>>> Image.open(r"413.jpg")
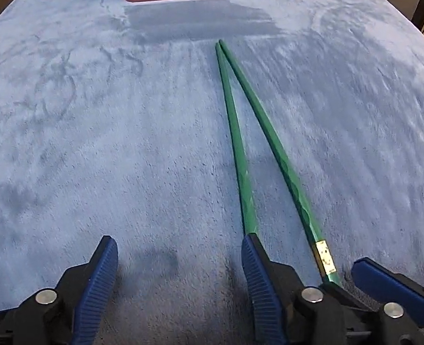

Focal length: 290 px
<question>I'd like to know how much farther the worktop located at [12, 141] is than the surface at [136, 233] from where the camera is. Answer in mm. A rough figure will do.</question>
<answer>27</answer>
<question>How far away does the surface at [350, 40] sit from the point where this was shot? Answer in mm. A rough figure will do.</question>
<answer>286</answer>
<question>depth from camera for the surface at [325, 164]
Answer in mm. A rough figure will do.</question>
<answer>191</answer>
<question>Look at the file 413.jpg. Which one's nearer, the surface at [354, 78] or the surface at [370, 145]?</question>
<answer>surface at [370, 145]</answer>
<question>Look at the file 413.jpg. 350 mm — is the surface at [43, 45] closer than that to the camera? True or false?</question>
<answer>True</answer>
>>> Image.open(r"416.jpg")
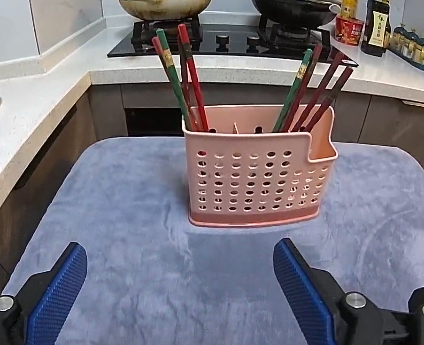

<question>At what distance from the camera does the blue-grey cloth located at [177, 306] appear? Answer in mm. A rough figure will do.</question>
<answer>292</answer>
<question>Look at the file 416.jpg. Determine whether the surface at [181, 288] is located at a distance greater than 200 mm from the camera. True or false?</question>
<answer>True</answer>
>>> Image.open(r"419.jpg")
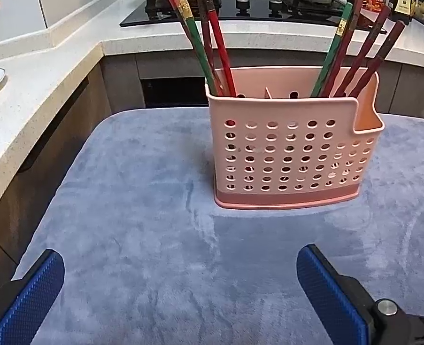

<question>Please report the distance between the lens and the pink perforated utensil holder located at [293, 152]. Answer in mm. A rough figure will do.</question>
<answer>274</answer>
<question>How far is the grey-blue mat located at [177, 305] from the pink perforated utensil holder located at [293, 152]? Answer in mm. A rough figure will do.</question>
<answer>183</answer>
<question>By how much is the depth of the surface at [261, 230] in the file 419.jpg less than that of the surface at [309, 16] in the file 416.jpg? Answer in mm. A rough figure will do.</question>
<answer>453</answer>
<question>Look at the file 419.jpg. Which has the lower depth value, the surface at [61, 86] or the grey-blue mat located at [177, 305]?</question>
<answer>grey-blue mat located at [177, 305]</answer>
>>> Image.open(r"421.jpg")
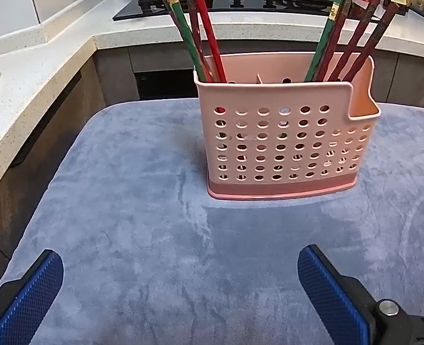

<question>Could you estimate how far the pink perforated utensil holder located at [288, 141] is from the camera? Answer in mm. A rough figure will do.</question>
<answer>266</answer>
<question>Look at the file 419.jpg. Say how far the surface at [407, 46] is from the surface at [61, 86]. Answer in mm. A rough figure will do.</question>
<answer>856</answer>
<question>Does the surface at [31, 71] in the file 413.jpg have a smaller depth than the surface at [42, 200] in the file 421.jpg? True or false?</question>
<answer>True</answer>
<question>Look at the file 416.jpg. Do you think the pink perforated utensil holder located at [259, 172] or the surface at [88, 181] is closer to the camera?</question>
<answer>pink perforated utensil holder located at [259, 172]</answer>
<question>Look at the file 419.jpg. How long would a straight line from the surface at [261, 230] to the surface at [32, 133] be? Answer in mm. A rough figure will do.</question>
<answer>361</answer>
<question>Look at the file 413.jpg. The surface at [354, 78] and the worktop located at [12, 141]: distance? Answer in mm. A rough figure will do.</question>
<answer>307</answer>
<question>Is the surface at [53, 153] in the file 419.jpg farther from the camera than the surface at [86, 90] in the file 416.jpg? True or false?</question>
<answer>False</answer>
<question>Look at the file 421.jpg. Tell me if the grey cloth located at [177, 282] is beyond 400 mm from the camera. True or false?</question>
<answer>False</answer>
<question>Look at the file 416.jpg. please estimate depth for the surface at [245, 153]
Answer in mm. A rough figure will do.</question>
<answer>308</answer>
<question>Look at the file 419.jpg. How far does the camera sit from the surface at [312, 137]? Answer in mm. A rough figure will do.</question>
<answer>263</answer>
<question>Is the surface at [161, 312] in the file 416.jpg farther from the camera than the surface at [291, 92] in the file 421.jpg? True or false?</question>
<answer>True</answer>
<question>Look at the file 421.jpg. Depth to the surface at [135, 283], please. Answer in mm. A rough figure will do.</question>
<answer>258</answer>
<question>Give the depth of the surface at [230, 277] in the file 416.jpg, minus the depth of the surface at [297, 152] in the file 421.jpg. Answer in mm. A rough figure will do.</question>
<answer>46</answer>
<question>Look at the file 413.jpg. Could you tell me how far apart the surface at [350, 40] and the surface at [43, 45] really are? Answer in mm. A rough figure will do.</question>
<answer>349</answer>
